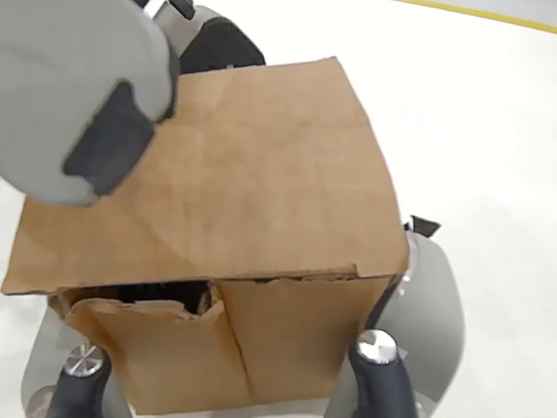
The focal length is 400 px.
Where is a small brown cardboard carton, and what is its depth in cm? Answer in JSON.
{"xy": [229, 274], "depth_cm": 7.7}
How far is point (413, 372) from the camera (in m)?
0.089
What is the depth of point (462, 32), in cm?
26.3
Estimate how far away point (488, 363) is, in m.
0.144
